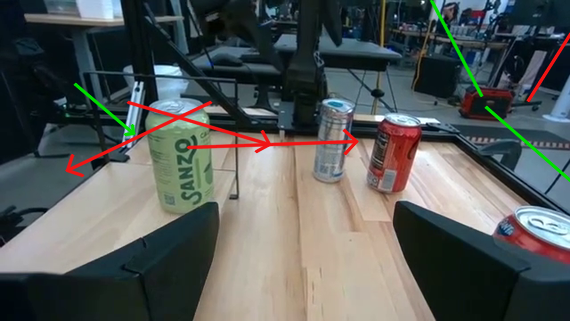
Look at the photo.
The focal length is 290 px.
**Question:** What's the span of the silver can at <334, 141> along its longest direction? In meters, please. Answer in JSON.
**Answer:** {"value_m": 0.143}

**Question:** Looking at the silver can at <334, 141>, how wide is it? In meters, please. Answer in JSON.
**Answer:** {"value_m": 0.051}

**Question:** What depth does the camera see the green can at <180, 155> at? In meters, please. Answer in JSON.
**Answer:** {"value_m": 0.301}

